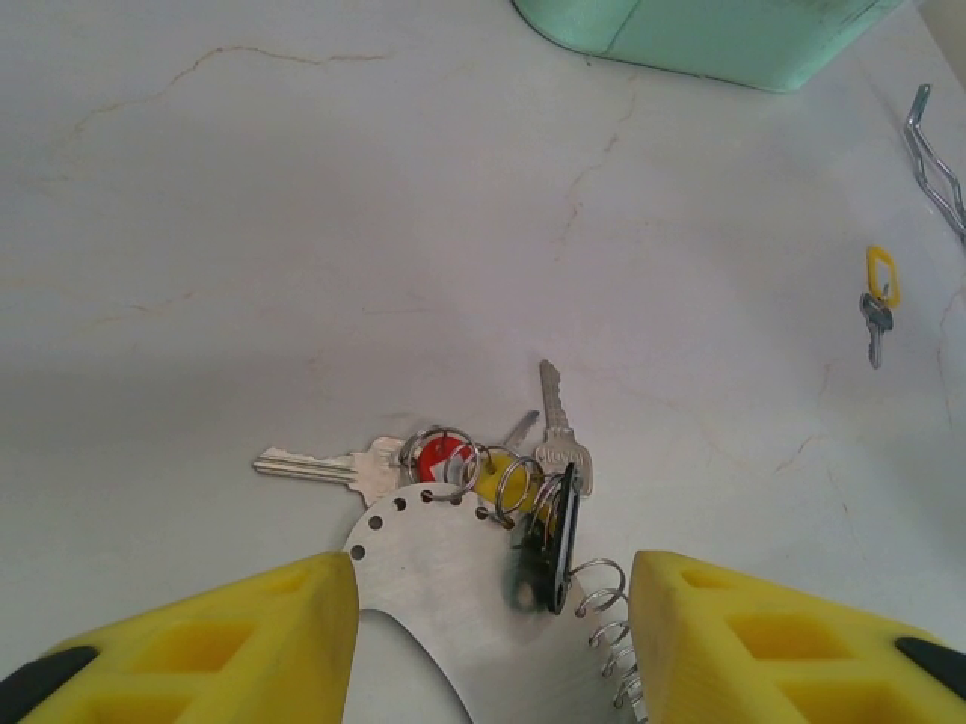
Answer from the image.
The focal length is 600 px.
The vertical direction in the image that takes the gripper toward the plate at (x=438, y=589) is down.
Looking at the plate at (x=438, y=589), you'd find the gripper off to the right in this shot.
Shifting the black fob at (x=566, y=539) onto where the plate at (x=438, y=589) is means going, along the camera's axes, 4 centimetres to the left, 1 centimetre down and 1 centimetre back.
